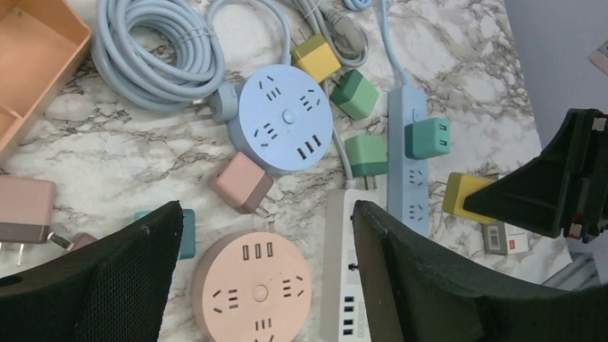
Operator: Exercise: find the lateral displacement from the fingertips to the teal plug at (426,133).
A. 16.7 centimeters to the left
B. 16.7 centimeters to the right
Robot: B.
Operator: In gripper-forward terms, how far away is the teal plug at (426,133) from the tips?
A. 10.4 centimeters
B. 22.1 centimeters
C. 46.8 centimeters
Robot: B.
